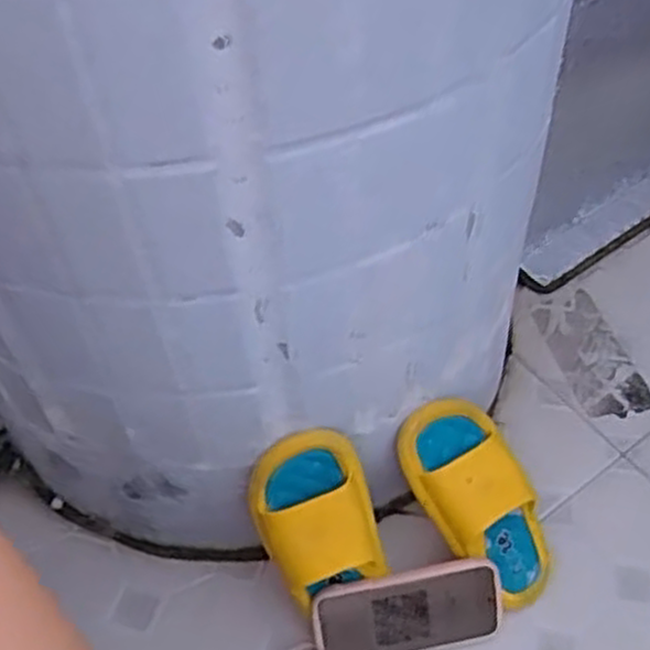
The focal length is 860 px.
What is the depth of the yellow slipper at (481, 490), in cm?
74.7
